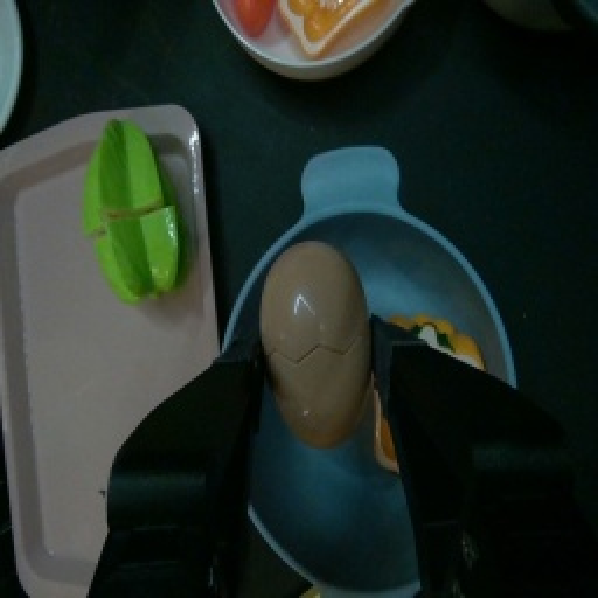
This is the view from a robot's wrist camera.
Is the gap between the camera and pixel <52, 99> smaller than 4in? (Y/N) N
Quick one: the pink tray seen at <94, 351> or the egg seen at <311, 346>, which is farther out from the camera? pink tray
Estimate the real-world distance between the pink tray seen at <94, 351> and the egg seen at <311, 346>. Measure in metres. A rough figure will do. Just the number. 0.17
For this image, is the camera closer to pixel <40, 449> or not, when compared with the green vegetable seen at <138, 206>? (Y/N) N
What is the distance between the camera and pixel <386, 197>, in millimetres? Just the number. 187
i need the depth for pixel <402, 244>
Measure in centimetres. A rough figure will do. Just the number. 17
